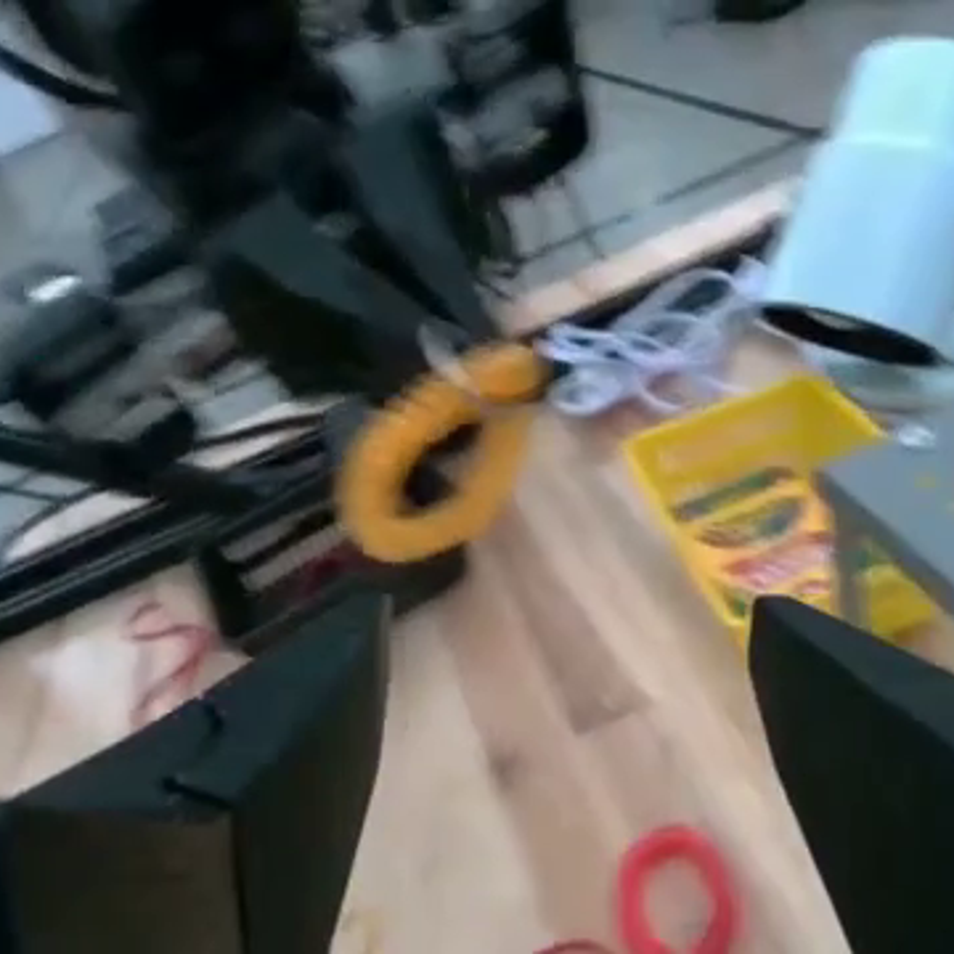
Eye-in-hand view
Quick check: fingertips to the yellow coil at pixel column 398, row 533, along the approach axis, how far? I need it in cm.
roughly 8.7 centimetres

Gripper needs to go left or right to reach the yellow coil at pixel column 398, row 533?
left

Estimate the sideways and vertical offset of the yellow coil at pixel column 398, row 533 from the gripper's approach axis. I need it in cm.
left by 3.3 centimetres; down by 2.6 centimetres

